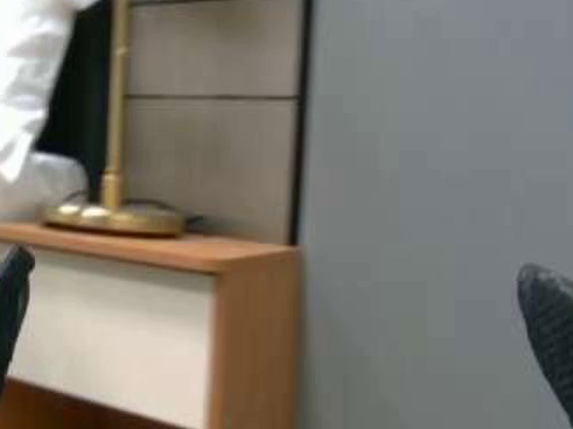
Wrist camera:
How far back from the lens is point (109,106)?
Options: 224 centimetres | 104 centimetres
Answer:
104 centimetres
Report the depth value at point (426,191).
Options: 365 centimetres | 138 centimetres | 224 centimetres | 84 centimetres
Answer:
84 centimetres
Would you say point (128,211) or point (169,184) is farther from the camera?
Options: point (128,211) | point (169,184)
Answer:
point (169,184)
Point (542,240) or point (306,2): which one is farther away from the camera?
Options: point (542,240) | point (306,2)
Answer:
point (306,2)
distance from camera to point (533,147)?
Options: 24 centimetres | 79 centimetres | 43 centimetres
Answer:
79 centimetres
